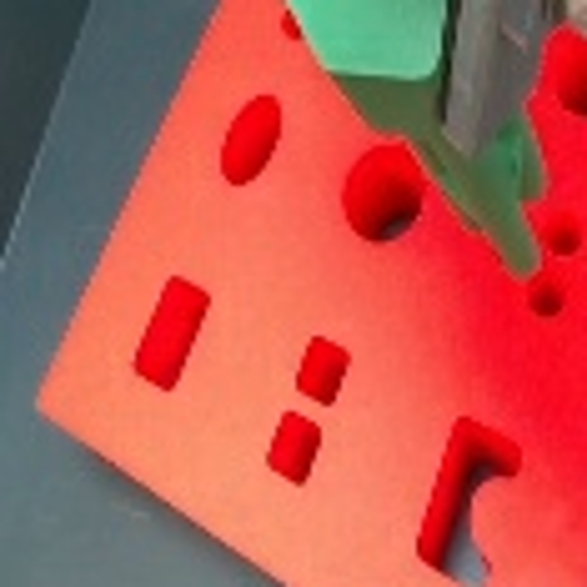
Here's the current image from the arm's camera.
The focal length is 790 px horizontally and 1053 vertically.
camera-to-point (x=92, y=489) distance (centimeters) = 39.2
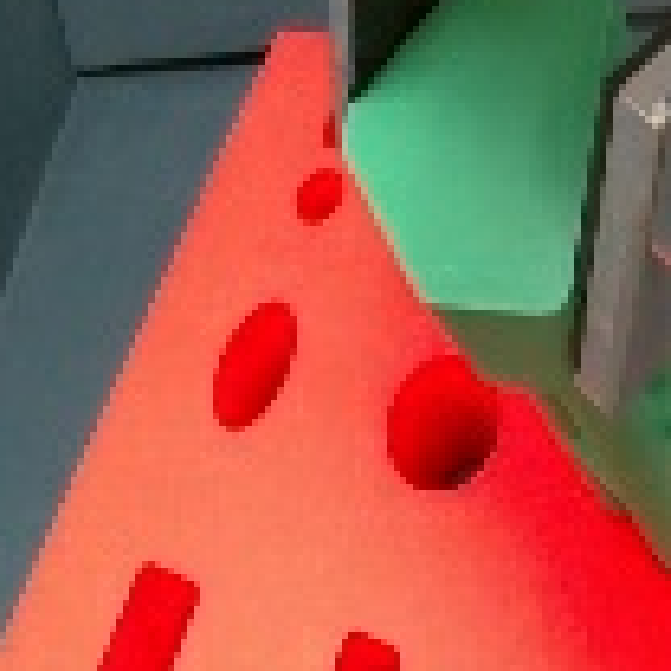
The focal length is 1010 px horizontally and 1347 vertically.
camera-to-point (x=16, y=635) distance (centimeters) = 32.2
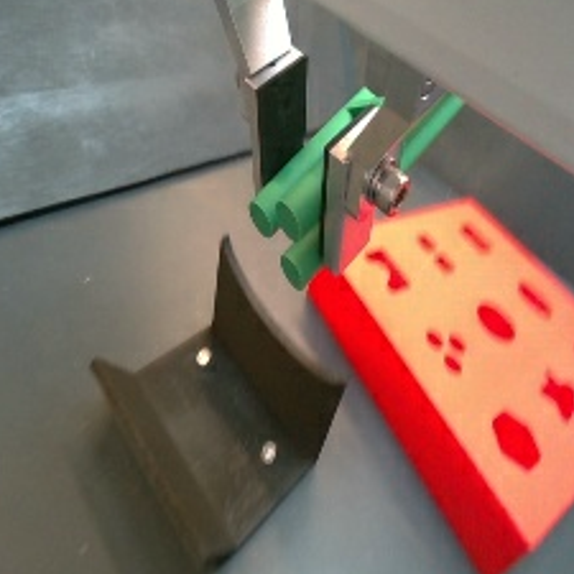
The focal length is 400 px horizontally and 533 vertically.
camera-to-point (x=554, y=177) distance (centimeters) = 50.5
